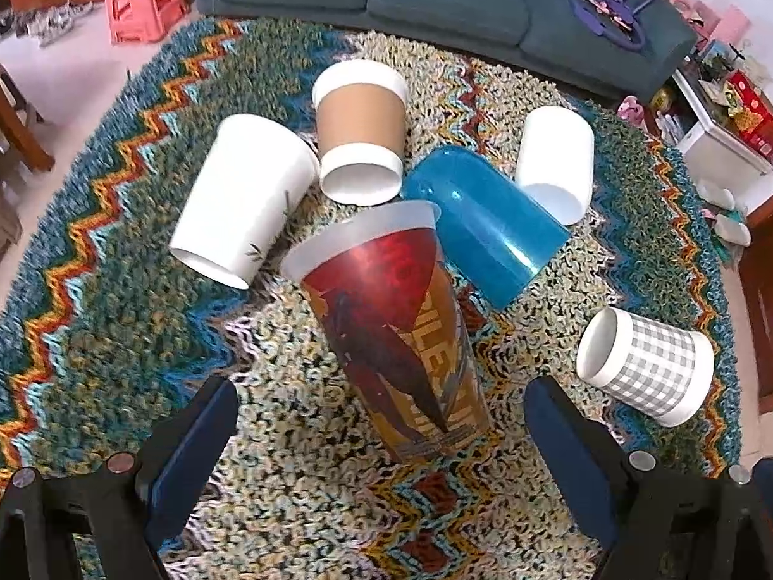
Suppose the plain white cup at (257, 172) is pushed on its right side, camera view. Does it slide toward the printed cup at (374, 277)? No
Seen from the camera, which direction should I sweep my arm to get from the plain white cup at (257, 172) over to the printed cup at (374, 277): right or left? Right
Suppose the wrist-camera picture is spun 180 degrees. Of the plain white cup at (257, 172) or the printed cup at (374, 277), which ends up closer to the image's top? The printed cup
